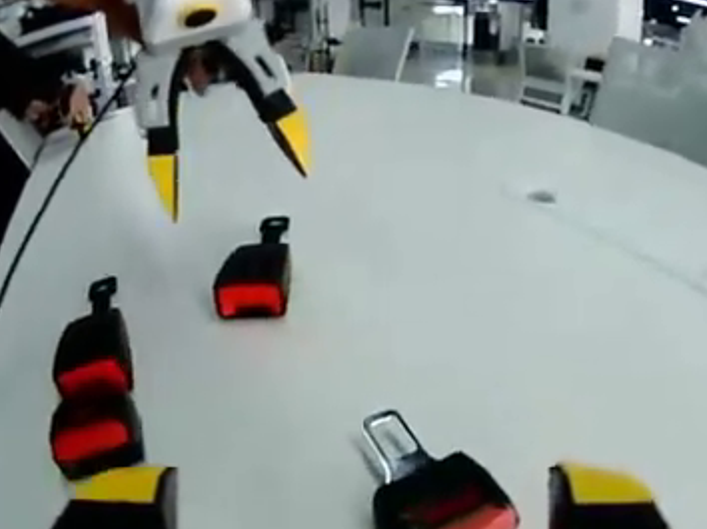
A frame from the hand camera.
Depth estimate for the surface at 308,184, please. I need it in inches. 20.0in
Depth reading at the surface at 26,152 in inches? 34.7in
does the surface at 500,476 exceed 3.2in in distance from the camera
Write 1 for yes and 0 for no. 1
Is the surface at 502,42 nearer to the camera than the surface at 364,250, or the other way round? the surface at 364,250
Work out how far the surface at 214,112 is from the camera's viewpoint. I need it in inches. 40.0in
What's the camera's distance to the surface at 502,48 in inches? 206.7in
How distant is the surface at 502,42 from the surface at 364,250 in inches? 241.4in
